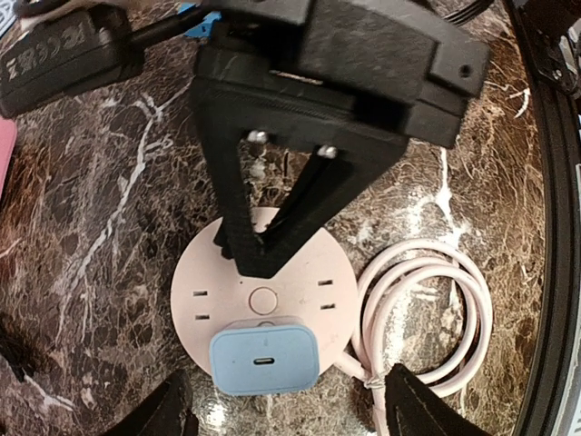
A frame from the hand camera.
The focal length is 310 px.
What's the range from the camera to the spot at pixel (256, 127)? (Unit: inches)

about 3.3 inches

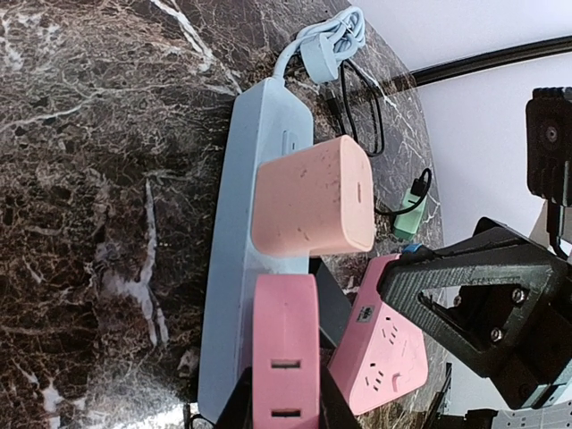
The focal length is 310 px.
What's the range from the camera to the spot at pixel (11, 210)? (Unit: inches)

about 3.1 inches

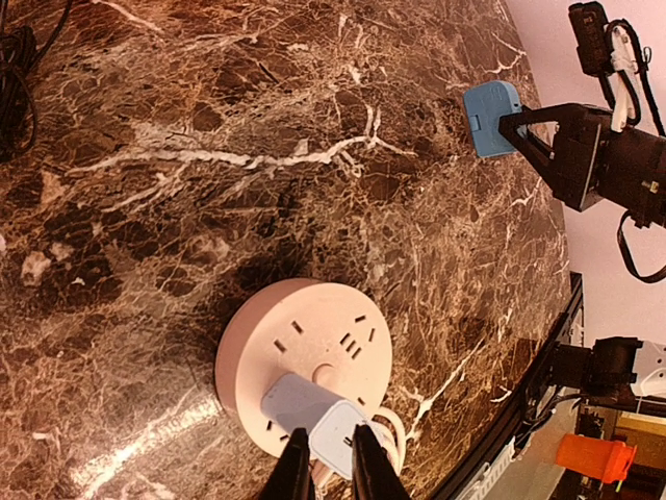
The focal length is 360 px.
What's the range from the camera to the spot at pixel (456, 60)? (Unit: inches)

about 12.0 inches

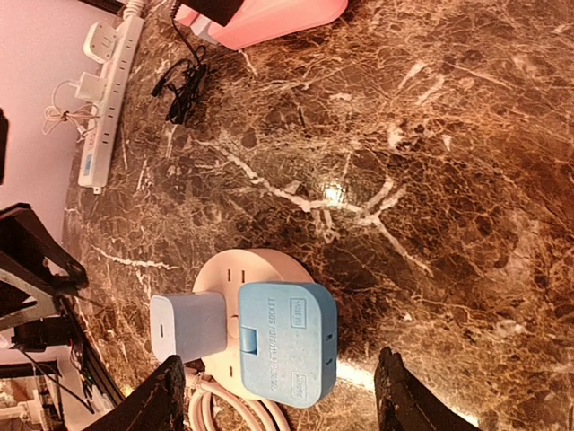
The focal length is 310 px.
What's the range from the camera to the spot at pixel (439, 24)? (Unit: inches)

about 5.7 inches

